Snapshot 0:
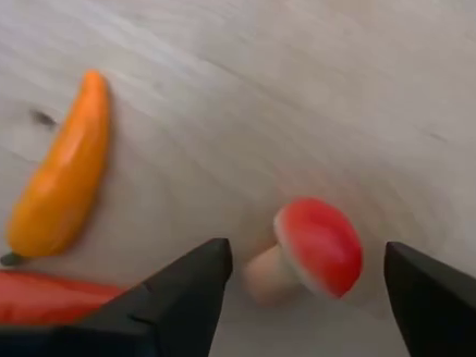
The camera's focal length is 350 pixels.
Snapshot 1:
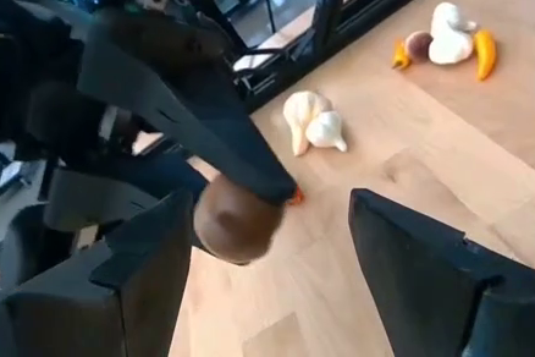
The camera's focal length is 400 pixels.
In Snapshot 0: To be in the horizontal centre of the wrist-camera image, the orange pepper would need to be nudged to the right.
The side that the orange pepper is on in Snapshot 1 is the right.
